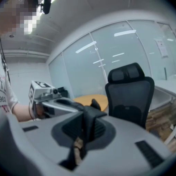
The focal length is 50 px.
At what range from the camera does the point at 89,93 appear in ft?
4.46

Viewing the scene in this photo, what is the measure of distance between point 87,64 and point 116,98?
1.02 meters

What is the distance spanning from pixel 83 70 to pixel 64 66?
71.0 centimetres

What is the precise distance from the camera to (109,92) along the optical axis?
61.3 centimetres

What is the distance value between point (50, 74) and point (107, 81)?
7.384ft

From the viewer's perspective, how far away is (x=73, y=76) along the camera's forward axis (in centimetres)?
144.9

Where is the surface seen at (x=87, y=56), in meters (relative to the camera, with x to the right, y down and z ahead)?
(-0.004, -0.789, 1.164)

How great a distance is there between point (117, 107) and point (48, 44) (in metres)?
3.29

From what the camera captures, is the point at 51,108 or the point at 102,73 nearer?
the point at 51,108

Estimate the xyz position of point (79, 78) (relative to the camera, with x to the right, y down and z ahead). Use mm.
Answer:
(-238, -259, 1383)

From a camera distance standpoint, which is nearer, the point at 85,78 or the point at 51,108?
the point at 51,108

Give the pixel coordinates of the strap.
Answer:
(88, 125)

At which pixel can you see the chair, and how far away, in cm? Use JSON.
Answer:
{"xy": [130, 96], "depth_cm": 45.4}

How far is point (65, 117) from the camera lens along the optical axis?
0.07 m

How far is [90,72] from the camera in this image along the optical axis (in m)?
1.22

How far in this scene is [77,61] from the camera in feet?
4.25

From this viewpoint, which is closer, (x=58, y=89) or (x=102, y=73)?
(x=102, y=73)

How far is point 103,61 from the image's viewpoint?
105.6cm

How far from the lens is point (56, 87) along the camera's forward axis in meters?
1.87
